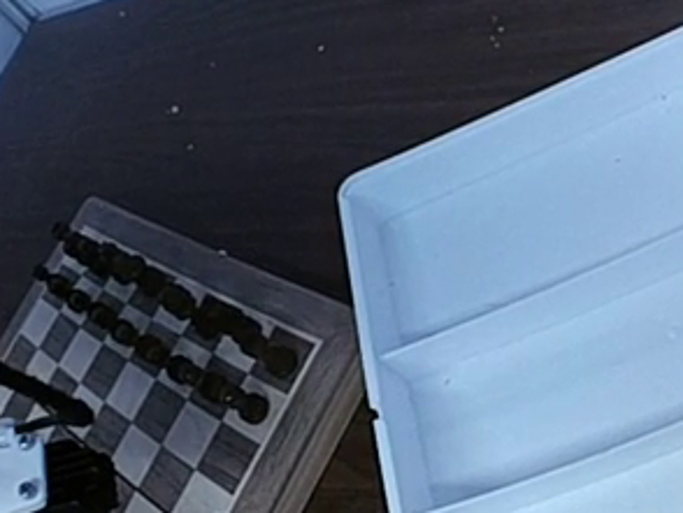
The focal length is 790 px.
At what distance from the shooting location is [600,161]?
39.1 cm

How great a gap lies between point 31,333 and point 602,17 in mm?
440

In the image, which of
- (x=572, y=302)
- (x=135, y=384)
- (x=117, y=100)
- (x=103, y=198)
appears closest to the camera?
(x=572, y=302)

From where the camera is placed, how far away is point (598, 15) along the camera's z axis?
0.443 meters

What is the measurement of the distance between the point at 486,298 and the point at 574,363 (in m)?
0.061

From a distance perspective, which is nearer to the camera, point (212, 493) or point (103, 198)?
point (212, 493)

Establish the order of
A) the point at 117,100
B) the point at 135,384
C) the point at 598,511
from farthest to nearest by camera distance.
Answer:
the point at 117,100
the point at 135,384
the point at 598,511

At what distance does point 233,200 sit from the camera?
0.530 meters

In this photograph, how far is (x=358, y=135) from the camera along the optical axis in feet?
1.635

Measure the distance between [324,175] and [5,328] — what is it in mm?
304

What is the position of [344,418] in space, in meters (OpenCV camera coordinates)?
(0.001, 0.082, 0.397)

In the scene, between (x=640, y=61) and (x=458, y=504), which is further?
(x=640, y=61)

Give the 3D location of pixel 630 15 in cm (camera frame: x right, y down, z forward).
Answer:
(17.1, -14.3, 43.1)

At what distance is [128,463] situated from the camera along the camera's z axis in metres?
0.431

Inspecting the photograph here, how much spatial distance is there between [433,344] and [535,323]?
4.9 centimetres

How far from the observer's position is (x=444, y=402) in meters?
0.375

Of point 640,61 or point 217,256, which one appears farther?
point 217,256

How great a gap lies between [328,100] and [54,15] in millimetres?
514

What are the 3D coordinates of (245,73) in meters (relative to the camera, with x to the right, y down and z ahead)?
(-0.076, -0.140, 0.598)

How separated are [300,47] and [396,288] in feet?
0.790

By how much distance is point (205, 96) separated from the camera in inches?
23.97

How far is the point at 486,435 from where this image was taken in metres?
0.356

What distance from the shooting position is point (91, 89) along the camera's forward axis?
719mm
